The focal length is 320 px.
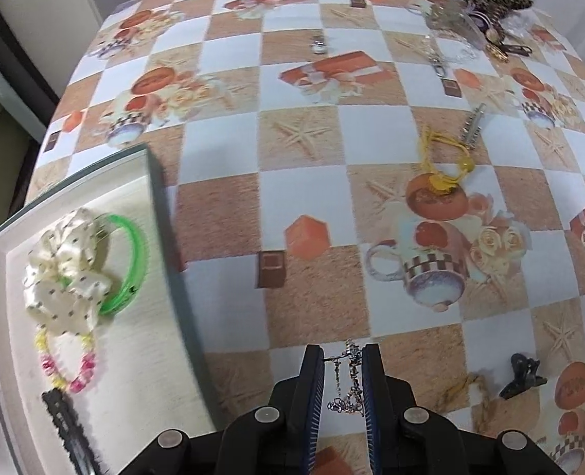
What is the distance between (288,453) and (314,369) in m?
0.035

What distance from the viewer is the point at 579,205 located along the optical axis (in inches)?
8.71

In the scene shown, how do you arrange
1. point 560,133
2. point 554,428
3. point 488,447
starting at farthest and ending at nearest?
point 560,133
point 554,428
point 488,447

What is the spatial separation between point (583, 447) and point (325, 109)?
15.17 inches

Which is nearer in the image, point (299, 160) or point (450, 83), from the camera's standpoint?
point (299, 160)

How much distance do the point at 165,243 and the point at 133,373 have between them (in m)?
0.094

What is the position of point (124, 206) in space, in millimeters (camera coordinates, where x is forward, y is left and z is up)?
(236, 139, 29)

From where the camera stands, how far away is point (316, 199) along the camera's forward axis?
0.230 metres

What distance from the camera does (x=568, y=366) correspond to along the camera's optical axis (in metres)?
0.172

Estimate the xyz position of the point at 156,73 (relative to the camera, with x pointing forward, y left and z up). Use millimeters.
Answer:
(293, 155, 181)

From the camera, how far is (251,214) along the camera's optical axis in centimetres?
22.9

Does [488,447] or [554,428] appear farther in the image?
[554,428]

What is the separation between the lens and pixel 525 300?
195 mm

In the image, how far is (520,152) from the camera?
24.2 centimetres

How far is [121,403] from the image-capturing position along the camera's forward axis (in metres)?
0.182

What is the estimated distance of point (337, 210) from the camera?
22.6 cm

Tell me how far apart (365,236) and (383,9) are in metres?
0.318

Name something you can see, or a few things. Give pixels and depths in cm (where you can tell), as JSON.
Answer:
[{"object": "black clip", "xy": [70, 430]}, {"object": "braided band", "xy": [482, 387]}, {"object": "yellow hair tie", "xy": [443, 163]}, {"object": "thin silver chain", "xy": [347, 384]}, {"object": "pink-yellow bead bracelet", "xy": [68, 358]}, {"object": "silver clip", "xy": [474, 122], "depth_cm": 24.9}]
